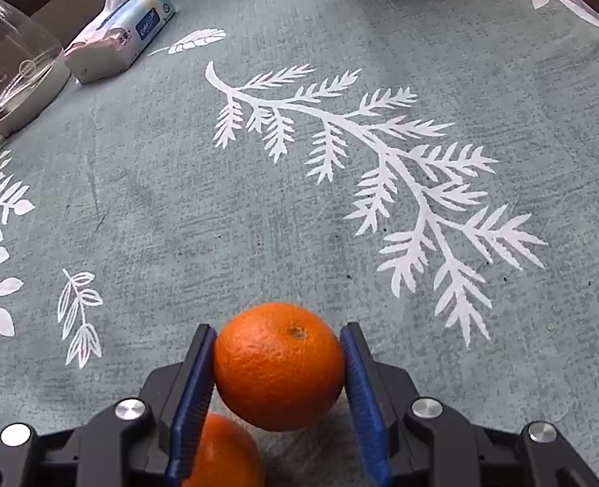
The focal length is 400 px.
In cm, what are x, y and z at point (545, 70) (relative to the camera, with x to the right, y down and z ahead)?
(14.2, -9.6, 17.7)

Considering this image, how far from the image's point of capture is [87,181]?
0.263m

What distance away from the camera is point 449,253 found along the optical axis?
0.145 metres

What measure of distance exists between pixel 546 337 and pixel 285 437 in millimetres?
97

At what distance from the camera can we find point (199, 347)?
4.12 inches

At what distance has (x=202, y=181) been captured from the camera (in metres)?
0.216

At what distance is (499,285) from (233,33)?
297 millimetres

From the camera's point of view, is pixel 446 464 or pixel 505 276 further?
pixel 505 276

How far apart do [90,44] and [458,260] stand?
0.413 metres

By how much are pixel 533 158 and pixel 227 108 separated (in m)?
0.187

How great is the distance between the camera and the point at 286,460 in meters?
0.122

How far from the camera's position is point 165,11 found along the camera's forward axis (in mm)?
404

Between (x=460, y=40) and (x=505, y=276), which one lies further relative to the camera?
(x=460, y=40)

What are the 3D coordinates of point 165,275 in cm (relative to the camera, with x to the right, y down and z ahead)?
(-6.6, 1.6, 18.7)

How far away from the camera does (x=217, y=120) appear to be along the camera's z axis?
24.4 cm

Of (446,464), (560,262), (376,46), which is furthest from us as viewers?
(376,46)

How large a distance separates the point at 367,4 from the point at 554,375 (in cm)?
29.0

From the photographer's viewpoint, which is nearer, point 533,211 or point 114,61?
point 533,211

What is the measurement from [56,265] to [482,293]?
24.4 centimetres

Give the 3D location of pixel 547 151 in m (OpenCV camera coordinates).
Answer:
(0.115, -0.041, 0.153)

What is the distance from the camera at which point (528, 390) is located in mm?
108

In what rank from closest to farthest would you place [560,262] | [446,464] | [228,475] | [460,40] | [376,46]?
[446,464] → [228,475] → [560,262] → [460,40] → [376,46]

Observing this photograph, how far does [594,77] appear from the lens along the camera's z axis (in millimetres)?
161
